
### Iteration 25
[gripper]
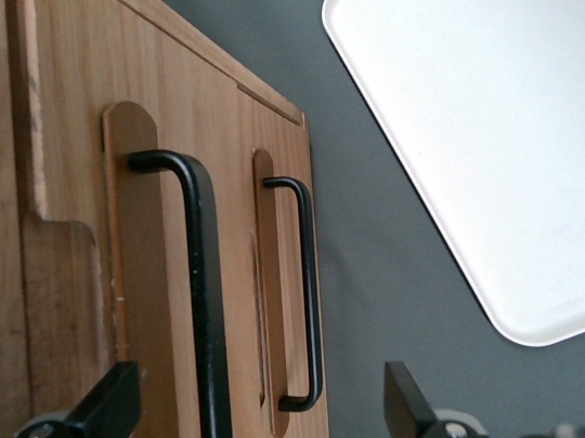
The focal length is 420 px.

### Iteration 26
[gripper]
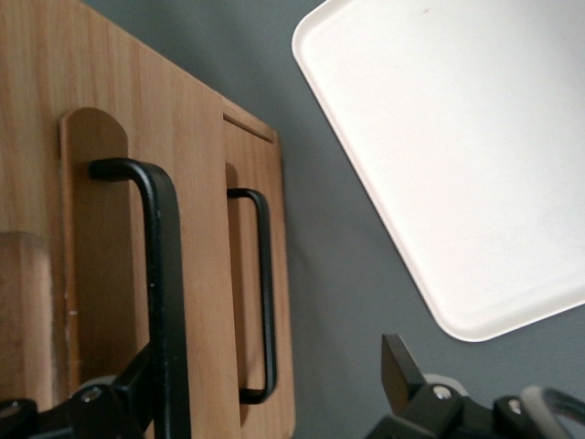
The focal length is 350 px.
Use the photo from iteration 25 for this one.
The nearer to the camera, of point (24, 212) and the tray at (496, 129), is point (24, 212).
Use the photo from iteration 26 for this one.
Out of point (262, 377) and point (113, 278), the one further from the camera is point (262, 377).
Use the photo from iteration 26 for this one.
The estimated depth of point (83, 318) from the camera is 143 millimeters.
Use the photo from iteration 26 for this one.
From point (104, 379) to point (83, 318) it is 42 millimeters.
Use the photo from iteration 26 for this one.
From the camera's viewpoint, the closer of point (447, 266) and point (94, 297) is point (94, 297).
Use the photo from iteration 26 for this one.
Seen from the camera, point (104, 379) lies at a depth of 112 millimeters.
